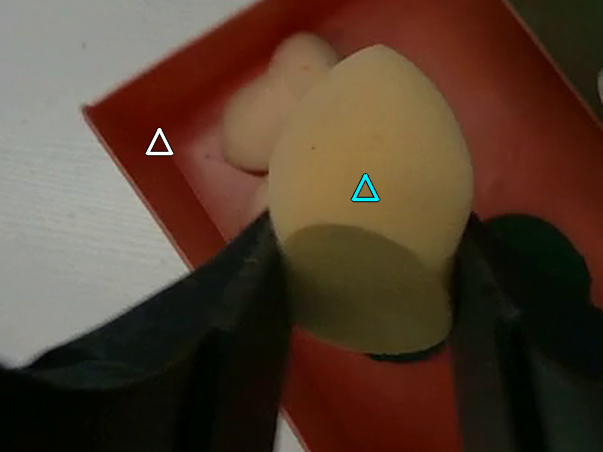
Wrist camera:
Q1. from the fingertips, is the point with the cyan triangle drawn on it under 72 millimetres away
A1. yep

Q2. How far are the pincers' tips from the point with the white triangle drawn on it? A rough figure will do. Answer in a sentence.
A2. I estimate 151 millimetres.

